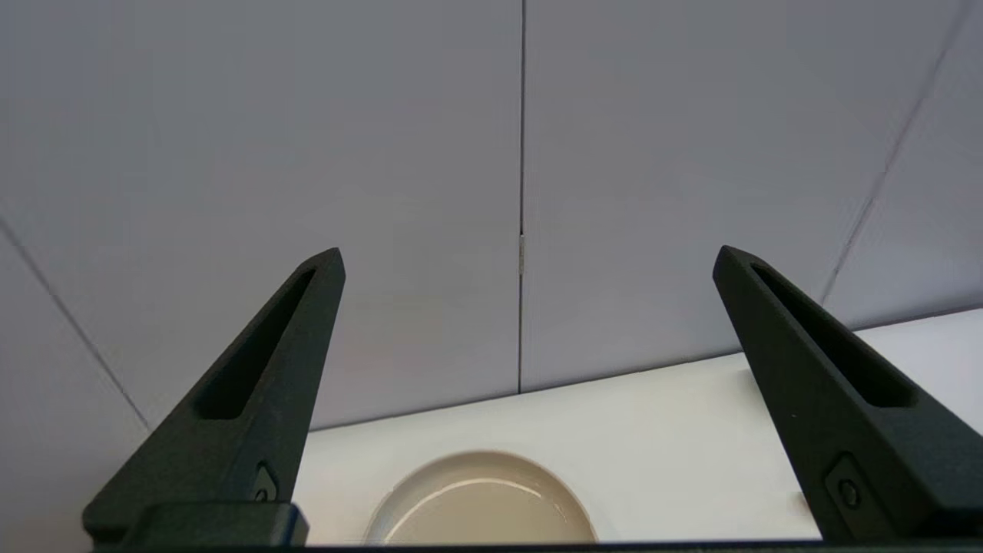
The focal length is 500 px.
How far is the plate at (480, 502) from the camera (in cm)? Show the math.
Physical span ~ 18.3 cm
Edges: (384, 498), (574, 496)
Span in pixels = sqrt((574 - 384)**2 + (498 - 496)**2) = 190 px
Depth = focal length * physical span / span in pixels = 500 * 18.3 / 190 = 48.2 cm
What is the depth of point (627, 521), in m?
0.48
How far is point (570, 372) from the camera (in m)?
0.61
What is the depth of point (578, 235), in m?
0.48
